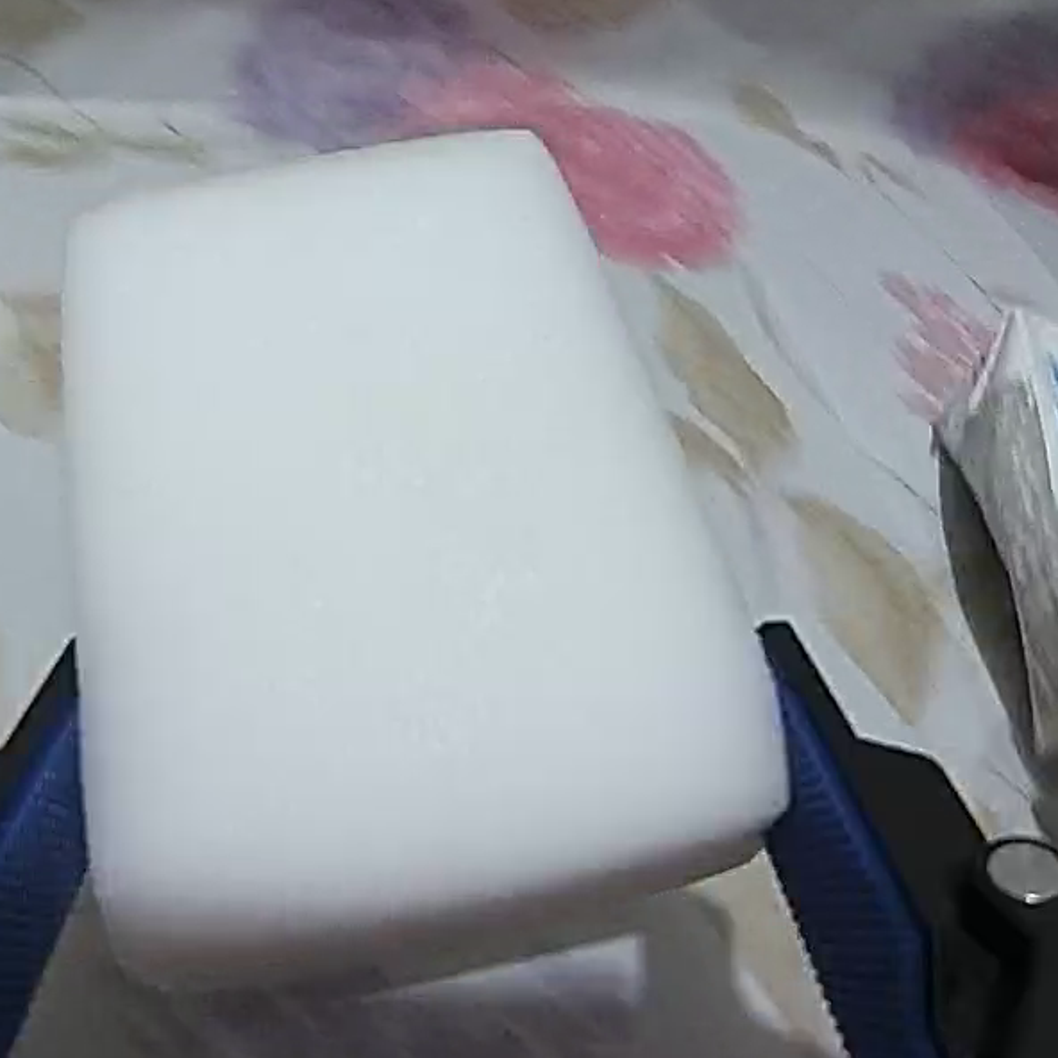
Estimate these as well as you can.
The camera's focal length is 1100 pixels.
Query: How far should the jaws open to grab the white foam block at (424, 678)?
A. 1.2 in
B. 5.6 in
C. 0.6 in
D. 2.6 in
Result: D.
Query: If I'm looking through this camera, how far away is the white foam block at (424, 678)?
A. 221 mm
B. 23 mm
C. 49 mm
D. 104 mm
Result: D.
